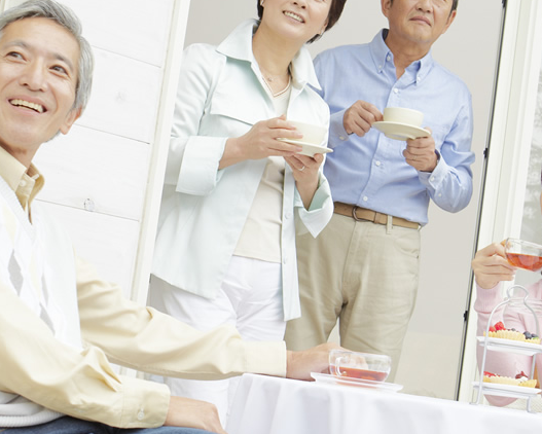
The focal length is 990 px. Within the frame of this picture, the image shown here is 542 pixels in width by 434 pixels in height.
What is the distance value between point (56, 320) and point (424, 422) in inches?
24.3

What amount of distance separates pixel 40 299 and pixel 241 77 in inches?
52.2

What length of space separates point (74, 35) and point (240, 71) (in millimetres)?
1018

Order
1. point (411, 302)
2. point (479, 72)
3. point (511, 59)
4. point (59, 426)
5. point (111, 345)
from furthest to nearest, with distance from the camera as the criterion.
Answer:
1. point (479, 72)
2. point (511, 59)
3. point (411, 302)
4. point (111, 345)
5. point (59, 426)

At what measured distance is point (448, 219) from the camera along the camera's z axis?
16.5 ft

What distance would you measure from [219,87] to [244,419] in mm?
1281

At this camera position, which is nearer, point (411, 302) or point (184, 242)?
point (184, 242)

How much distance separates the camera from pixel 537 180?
3763mm

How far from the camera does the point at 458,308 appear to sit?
488cm

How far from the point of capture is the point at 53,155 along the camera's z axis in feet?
7.67

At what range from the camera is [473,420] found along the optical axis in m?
1.26

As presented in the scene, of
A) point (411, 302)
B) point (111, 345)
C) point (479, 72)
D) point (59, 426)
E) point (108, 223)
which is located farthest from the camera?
point (479, 72)

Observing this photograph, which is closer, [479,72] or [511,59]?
[511,59]

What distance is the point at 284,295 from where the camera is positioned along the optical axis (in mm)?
2600

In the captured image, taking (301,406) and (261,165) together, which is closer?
(301,406)

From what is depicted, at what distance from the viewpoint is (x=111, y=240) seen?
2.42 m

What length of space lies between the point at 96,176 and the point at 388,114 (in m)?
0.76

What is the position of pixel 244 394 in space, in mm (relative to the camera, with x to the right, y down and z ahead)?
(-45, 297, 1658)

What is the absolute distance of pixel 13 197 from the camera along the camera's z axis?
5.33 ft

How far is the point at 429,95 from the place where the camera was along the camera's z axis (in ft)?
10.6

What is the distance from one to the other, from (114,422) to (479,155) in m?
2.62

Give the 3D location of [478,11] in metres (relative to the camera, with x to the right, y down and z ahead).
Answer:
(1.08, -1.07, 5.22)

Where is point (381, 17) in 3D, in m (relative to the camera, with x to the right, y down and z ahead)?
(0.59, -1.07, 5.38)
